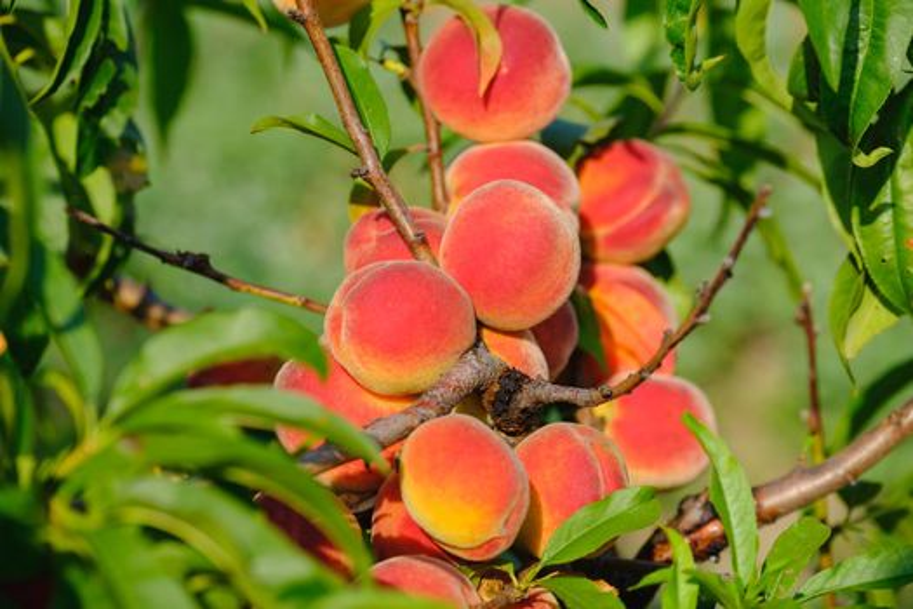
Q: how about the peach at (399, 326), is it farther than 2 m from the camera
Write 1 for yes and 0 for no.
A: 0
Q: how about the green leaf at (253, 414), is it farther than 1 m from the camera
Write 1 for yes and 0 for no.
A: 0
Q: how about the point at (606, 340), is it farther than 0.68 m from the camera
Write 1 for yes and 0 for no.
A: 1
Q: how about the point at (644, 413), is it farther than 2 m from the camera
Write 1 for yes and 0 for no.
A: 0
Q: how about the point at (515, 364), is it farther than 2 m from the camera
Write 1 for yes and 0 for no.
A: 0
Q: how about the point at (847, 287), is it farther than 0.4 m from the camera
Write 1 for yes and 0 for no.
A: 1
